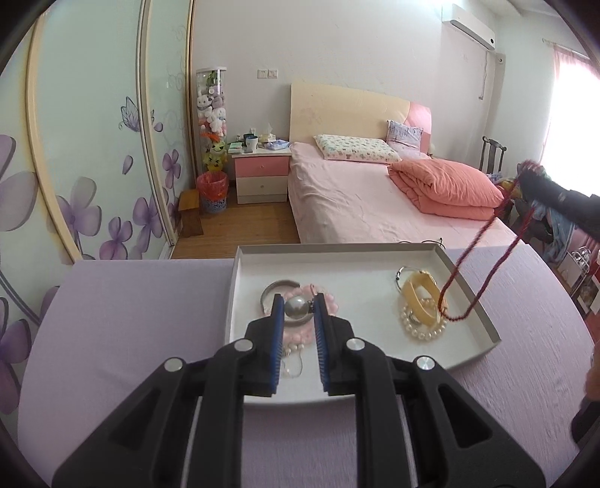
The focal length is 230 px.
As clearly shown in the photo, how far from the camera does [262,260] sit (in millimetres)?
319

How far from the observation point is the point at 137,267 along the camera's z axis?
0.301 metres

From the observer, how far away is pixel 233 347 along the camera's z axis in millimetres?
77

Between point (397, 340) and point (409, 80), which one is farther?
point (409, 80)

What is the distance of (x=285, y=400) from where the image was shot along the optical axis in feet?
0.604

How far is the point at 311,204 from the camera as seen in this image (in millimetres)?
1195

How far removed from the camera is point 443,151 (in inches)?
86.81

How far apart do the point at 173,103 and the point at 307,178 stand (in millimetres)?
1152

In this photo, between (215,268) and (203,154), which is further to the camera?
(203,154)

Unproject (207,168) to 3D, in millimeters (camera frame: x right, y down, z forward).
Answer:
(-788, -660, 1816)

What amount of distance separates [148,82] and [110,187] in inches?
24.74

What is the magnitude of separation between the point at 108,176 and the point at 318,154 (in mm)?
1458

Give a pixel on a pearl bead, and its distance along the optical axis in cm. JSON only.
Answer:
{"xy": [295, 308], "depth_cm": 11.9}

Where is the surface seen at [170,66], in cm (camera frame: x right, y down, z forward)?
(-89.1, -123.6, 104.6)

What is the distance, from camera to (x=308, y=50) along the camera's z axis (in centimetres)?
145.5

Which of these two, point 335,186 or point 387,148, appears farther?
point 387,148

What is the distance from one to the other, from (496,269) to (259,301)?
1.486ft

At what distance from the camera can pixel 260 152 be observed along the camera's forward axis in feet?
5.495
